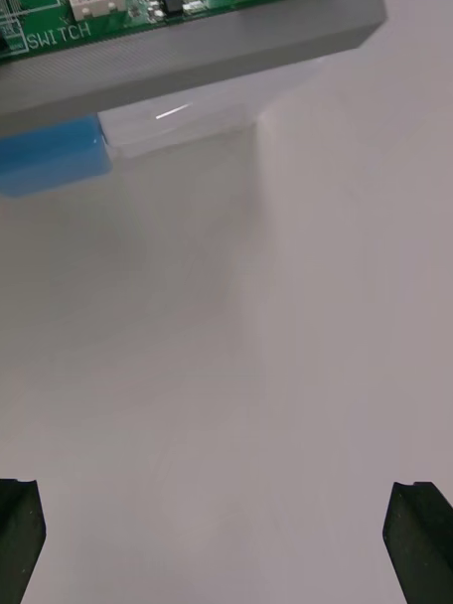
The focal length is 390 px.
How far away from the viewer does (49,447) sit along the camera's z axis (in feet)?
0.802

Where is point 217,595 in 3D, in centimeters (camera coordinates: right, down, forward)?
(-0.7, 20.6, 26.9)

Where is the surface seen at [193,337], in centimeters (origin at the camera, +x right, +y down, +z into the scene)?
(-2.2, 2.3, 25.2)

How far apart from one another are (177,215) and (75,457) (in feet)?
0.553

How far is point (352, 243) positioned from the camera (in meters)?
0.259

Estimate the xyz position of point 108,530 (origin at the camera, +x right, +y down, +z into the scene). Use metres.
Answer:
(-0.078, 0.152, 0.254)

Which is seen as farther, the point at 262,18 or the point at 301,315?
the point at 301,315

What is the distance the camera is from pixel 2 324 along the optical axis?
23.1 cm

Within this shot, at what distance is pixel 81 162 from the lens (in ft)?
0.502

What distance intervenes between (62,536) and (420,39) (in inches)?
15.58

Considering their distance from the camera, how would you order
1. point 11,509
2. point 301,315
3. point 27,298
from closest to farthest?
point 11,509
point 27,298
point 301,315

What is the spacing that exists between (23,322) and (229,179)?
6.10 inches

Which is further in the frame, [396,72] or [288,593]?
[288,593]

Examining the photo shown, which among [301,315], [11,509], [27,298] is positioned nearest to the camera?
[11,509]

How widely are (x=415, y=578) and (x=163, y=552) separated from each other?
22.5 centimetres

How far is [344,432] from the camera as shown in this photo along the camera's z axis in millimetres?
272

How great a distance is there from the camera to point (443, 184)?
0.857 ft

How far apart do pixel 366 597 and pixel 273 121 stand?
0.339m

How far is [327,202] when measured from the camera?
25.5cm

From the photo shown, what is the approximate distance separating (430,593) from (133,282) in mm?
205

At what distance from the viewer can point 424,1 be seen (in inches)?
9.69

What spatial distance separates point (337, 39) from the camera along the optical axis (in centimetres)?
10.5

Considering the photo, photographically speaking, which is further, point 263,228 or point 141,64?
point 263,228
